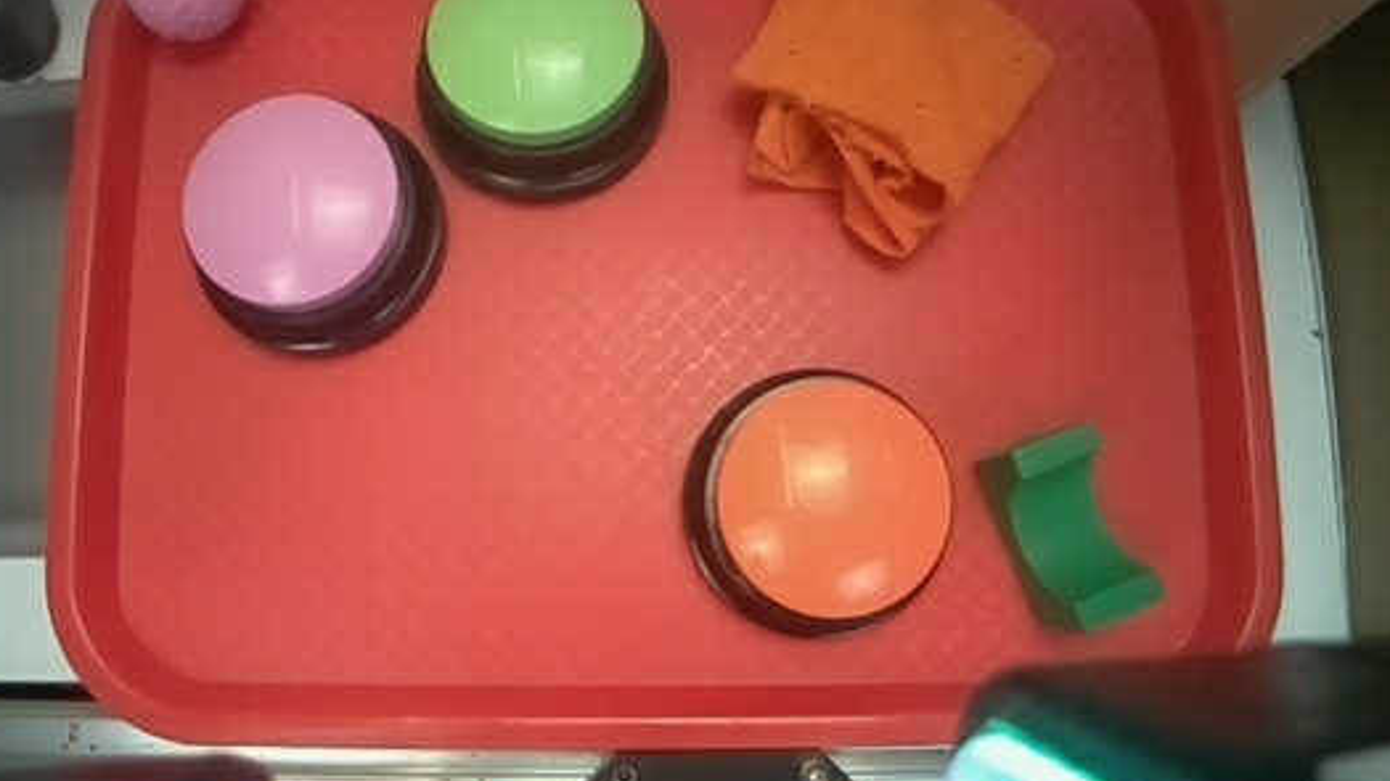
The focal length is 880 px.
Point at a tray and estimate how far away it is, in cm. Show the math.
Location: (525, 668)
Opposite edges: (62, 316), (1258, 316)
Size in pixels = 1258 − 62 = 1196 px
Physical size ≈ 41.4 cm
Distance from the camera = focal length × physical size / size in pixels = 880 × 41.4 / 1196 = 30.5 cm
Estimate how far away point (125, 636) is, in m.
0.29
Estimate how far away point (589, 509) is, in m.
0.30
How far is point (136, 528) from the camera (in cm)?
29.7
